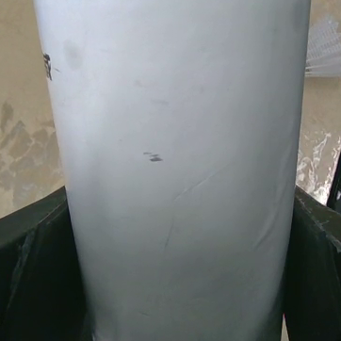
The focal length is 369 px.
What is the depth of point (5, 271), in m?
0.069
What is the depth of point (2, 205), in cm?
34.4
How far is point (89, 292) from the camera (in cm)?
9.4
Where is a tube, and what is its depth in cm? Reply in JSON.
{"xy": [179, 78], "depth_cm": 6.6}
